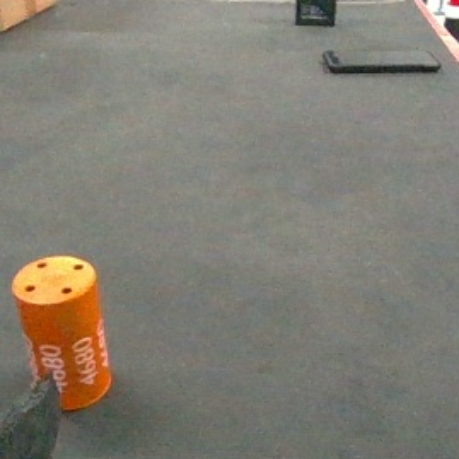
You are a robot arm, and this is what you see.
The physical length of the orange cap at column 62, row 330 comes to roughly 9.1 centimetres.
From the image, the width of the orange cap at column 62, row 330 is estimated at 4.0 centimetres.
